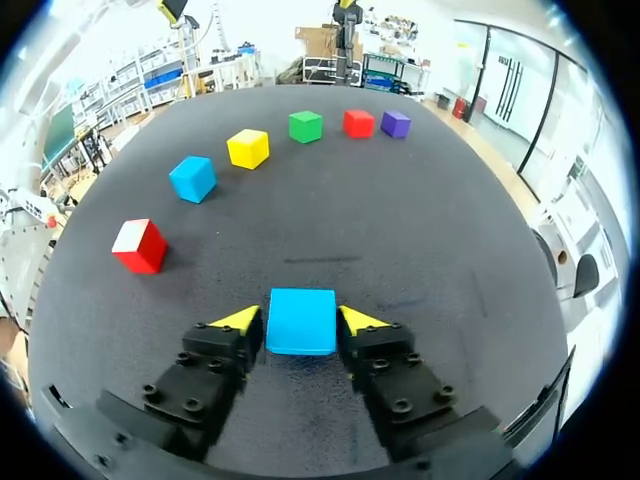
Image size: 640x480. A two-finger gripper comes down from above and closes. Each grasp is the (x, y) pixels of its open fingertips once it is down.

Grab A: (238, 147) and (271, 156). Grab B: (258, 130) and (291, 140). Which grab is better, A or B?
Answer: A

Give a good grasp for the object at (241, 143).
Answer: [[227, 155], [266, 160]]

